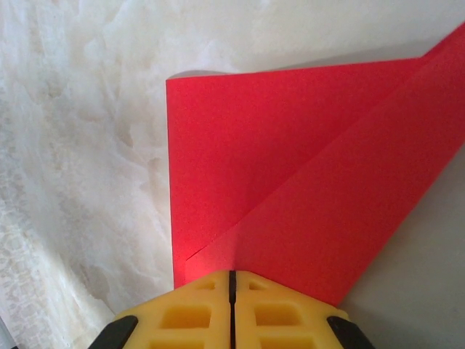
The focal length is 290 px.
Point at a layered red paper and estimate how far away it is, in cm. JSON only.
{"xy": [299, 167], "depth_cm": 7.1}
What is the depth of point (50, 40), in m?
0.149
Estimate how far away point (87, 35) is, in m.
0.124
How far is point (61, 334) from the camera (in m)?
0.264
